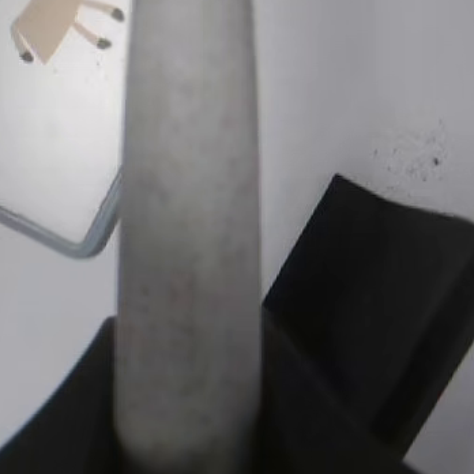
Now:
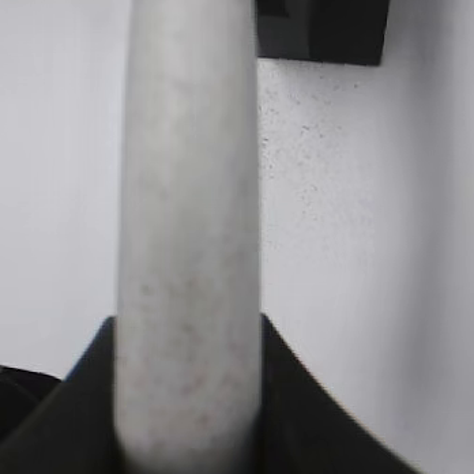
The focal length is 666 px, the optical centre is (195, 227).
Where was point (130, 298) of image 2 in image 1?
moved
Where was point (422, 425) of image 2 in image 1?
out of view
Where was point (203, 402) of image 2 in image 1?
moved
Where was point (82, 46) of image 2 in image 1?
hidden
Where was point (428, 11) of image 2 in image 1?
out of view
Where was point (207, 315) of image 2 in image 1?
moved
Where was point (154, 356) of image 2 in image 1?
moved
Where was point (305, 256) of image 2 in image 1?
out of view
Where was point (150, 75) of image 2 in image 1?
moved
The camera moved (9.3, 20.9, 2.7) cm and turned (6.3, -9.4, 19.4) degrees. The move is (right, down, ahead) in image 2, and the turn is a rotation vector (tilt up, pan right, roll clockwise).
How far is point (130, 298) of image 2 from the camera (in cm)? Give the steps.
Same point in image 1: it moved, so can't triangulate
Depth by eye ~ 8.7 cm
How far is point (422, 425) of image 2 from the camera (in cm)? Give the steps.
Same point in image 1: out of view, so can't triangulate
Depth by eye ~ 29.2 cm
